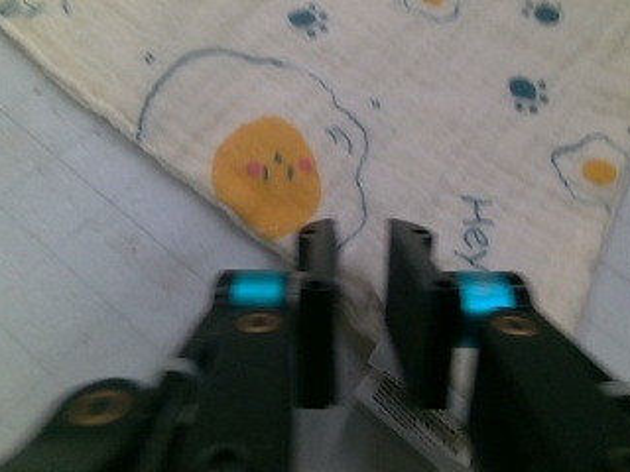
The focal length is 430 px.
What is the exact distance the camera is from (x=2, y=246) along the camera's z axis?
0.113 meters

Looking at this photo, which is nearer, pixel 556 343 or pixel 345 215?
pixel 556 343

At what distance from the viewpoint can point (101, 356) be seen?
10.5 cm

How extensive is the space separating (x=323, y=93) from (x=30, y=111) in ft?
0.303

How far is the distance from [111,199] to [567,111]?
158 mm

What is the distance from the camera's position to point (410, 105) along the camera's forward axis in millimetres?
148

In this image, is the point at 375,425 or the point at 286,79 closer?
the point at 375,425

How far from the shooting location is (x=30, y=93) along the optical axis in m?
0.134

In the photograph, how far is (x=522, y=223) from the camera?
0.133 m

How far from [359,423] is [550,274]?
0.237 feet

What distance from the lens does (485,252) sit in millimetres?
127

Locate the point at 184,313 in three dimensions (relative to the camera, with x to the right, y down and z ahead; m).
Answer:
(-0.034, 0.020, 0.111)

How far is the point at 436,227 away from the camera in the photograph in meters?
0.129

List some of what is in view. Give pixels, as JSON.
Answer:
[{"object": "sewn care label", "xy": [414, 413]}]

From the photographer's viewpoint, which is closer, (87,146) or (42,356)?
(42,356)

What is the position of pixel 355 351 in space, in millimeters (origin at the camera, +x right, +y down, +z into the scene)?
(11, 30, 111)

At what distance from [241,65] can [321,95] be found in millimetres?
30

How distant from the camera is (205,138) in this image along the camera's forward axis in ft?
0.439
